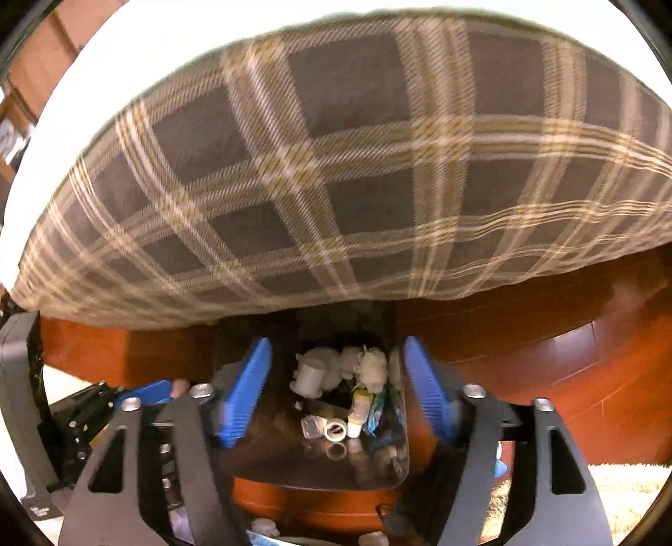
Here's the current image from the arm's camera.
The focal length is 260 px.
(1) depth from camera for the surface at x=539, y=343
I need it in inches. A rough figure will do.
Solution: I'd say 14 inches.
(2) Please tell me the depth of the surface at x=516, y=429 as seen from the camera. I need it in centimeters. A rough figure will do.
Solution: Estimated at 6 centimeters.
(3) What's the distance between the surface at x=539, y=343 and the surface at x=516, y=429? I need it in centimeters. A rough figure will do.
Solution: roughly 43 centimeters
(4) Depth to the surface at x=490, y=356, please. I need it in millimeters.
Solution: 363 millimeters, roughly.
